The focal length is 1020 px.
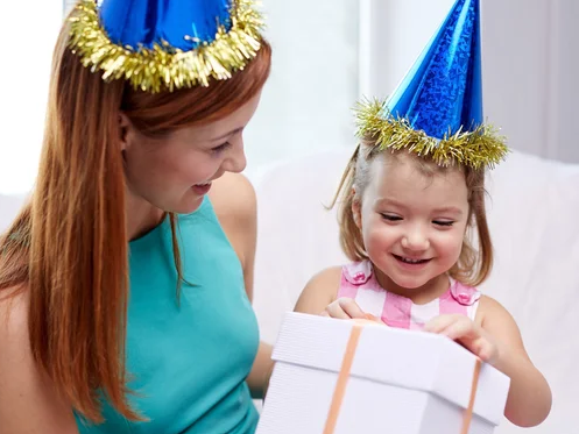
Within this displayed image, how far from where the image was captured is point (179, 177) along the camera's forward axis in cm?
110

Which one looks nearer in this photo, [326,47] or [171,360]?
[171,360]

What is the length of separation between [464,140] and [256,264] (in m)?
0.65

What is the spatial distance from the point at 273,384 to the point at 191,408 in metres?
0.30

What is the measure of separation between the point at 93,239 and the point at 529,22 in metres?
1.92

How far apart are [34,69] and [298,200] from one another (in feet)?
2.43

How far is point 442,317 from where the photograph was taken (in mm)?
1113

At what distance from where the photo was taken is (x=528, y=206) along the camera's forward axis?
191 cm

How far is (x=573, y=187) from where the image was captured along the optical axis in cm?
193

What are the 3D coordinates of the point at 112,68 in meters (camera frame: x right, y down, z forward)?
(-0.17, -0.15, 1.01)

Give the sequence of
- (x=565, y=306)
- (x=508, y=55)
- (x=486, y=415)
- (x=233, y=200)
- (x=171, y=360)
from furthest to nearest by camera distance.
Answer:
(x=508, y=55), (x=565, y=306), (x=233, y=200), (x=171, y=360), (x=486, y=415)

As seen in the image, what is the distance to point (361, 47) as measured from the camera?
9.13 ft

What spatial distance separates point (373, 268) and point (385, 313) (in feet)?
0.25

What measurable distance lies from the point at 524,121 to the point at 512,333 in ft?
4.89

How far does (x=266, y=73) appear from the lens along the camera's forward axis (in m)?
1.10

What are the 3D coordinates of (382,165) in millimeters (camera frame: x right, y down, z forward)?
(123, -68, 1346)

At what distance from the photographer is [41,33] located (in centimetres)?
228

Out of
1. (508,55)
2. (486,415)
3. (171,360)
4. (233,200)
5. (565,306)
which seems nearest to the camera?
(486,415)

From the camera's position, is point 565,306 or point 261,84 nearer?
point 261,84

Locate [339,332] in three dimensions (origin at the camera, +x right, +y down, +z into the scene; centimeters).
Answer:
(5, 11, 102)

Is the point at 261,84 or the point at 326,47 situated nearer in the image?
the point at 261,84

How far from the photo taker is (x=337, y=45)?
9.14 ft

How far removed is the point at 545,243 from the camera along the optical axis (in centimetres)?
187
